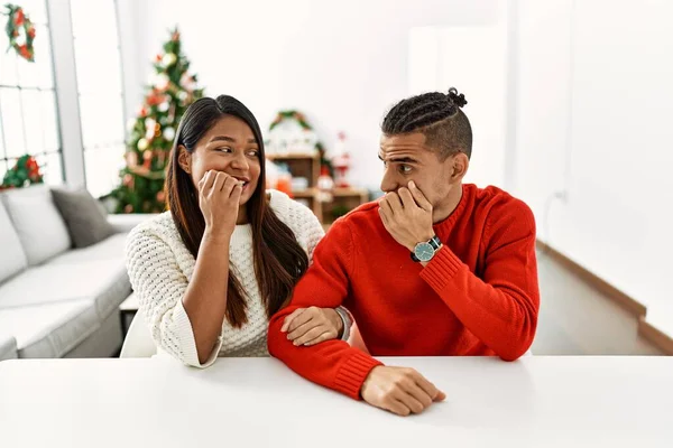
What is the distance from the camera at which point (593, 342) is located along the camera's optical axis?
335cm

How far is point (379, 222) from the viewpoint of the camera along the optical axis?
5.08 ft

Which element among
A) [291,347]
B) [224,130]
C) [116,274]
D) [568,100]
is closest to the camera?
[291,347]

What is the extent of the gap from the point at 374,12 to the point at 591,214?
3446 mm

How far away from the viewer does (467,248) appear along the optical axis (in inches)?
59.7

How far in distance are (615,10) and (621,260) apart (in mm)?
1523

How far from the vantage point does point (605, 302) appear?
393 cm

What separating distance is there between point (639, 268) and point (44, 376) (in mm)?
3220

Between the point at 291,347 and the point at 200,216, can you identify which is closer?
the point at 291,347

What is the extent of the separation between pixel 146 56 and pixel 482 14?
3590 mm

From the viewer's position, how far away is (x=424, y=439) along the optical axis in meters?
0.97

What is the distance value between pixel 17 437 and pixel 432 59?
18.2 feet

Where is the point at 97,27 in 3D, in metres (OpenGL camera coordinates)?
(-2.25, 1.85, -5.93)

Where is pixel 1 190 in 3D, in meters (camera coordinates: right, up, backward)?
(-2.04, 0.20, -3.86)

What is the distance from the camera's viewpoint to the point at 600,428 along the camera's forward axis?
100 cm

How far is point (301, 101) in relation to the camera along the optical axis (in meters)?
6.74

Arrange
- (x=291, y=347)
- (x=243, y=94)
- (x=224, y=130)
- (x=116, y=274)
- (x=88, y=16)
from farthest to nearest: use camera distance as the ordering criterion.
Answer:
(x=243, y=94) → (x=88, y=16) → (x=116, y=274) → (x=224, y=130) → (x=291, y=347)

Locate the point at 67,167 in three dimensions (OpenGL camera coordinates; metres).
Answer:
(-2.20, 0.46, -5.16)

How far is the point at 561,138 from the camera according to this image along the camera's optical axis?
4852 mm

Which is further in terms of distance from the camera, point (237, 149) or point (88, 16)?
point (88, 16)

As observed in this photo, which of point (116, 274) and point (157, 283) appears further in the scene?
point (116, 274)

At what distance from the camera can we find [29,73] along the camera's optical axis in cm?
453

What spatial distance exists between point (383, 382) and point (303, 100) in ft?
19.3
